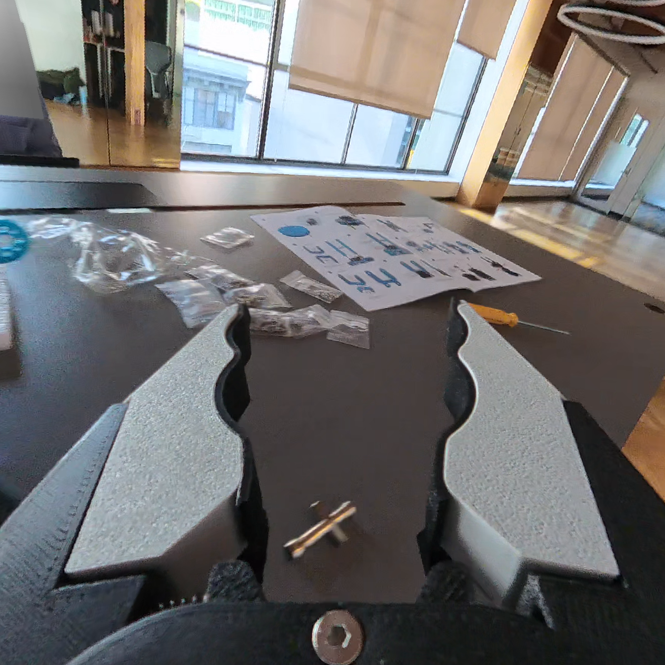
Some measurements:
Which has the lower depth value, the surface at (81, 281) or the open instruction sheet located at (393, 255)?
surface at (81, 281)
The surface at (37, 372) is how far from the open instruction sheet located at (393, 255)? Answer in inches. Number only.
17.6
The surface at (386, 27) or the surface at (445, 265): which one is farther away from the camera?
surface at (386, 27)
distance from camera to the dark worktop located at (338, 395)? Answer in inches. Number only.
13.3
What's the distance to the surface at (525, 390) from the camera position? Answer in inches. Number only.
3.6
How much distance separates the camera from the surface at (152, 478)? Answer in inches. Number only.
3.0
What's the depth of the surface at (38, 495) in this frame? Answer in inches. Number only.
2.9
